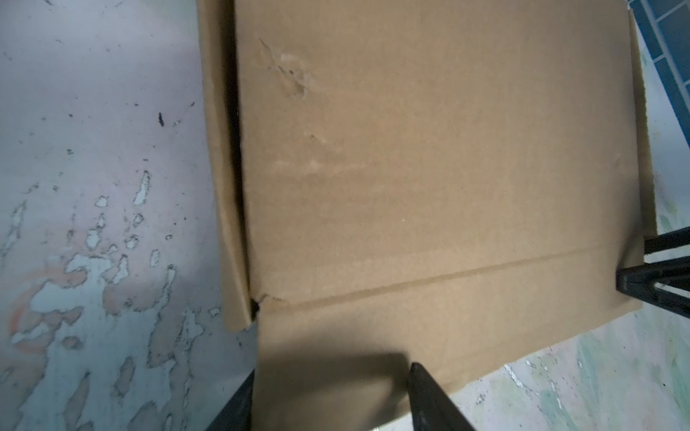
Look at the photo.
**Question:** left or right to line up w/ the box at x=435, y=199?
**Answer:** right

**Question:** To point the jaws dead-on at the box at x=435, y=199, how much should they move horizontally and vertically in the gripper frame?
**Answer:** 4.0cm to the right; 5.4cm up

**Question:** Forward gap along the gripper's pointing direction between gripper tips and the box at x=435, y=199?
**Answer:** about 3.1cm

